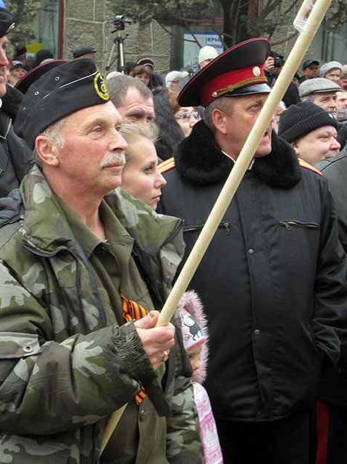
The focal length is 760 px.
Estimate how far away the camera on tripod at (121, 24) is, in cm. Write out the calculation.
Opposite edges: (113, 22), (131, 22)
True span ≈ 24.3 cm
Span in pixels = 131 − 113 = 18 px
Distance from the camera = focal length × true span / span in pixels = 760 × 24.3 / 18 = 1026.0 cm
